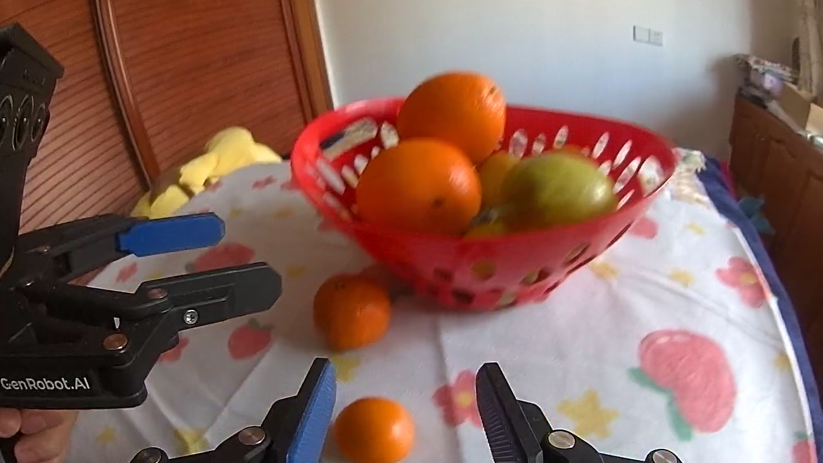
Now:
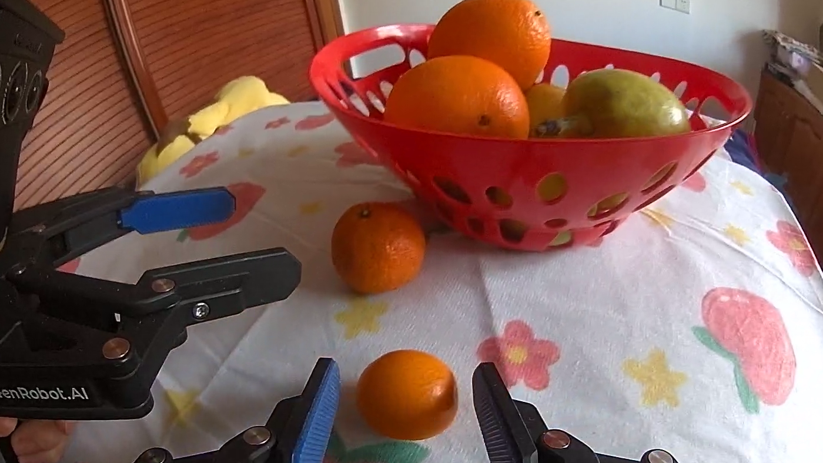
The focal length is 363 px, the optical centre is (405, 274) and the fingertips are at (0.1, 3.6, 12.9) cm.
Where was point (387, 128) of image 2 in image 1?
[354, 219]
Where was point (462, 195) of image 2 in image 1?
[417, 274]
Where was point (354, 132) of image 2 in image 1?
[328, 217]
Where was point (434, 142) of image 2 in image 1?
[391, 235]
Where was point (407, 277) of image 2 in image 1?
[375, 337]
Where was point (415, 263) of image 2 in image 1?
[381, 325]
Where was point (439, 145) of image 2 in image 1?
[395, 237]
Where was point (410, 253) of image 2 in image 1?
[377, 317]
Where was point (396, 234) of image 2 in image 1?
[365, 302]
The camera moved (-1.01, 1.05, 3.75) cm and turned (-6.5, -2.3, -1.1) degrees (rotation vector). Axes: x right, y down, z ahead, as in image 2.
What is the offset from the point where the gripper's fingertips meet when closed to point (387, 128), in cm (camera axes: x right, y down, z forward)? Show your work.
Same point in image 1: (354, 219)
Lens distortion: too large to triangulate
Estimated depth ≈ 11.7 cm
Right of the camera ≈ -0.6 cm
Down from the camera ≈ -5.0 cm
Offset = (right, down, depth) − fingertips = (-0.6, -5.0, 11.7) − (0.1, 3.6, 12.9) = (-0.7, -8.6, -1.2) cm
Between the fingers? no
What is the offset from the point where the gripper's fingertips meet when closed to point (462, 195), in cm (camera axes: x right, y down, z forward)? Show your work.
Same point in image 1: (417, 274)
Lens distortion: small
Corrected for the turn = (417, 274) rotated by (6.5, 2.3, 1.1) degrees = (432, 233)
Parallax in y = 233 − 195 = 38 px
Pixels from centre = 233 − 274 = -41 px
Depth = (focal length × move down − pixels from centre × move ahead) / parallax = (363 × 1.05 − (-41) × 3.75) / 38 = (381.15 − (-153.75)) / 38 = 534.9 / 38 = 14.1 cm
Right of the camera = (x − centre x) × depth / focal length = (462 − 405) × 14.1 / 363 = 2.2 cm
Down from the camera = (y − centre y) × depth / focal length = (195 − 274) × 14.1 / 363 = -3.1 cm
Offset = (right, down, depth) − fingertips = (2.2, -3.1, 14.1) − (0.1, 3.6, 12.9) = (2.1, -6.7, 1.2) cm
Between the fingers? no
